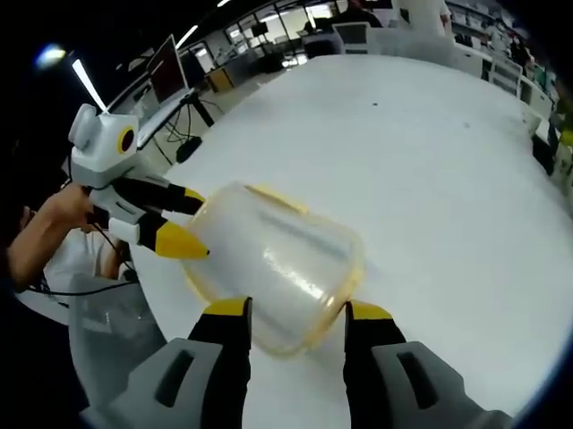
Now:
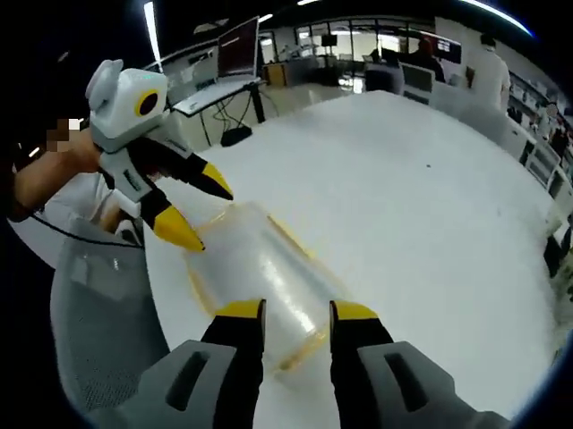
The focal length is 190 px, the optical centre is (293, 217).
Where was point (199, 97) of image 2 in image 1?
[147, 128]
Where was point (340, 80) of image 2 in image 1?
[284, 63]
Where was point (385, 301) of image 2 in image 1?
[361, 247]
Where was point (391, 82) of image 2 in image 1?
[332, 47]
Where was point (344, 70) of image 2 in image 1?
[283, 52]
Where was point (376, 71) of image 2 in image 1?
[315, 42]
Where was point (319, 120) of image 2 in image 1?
[259, 104]
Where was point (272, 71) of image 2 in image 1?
[215, 78]
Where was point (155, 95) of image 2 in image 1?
moved
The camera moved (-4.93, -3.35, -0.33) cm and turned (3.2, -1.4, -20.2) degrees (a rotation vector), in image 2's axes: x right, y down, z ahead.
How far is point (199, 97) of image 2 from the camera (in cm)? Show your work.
In image 1: (147, 128)
Lens distortion: too large to triangulate
Depth by eye ≈ 52.0 cm
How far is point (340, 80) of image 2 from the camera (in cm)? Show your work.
In image 1: (284, 63)
Lens distortion: too large to triangulate
Depth by eye ≈ 377.4 cm
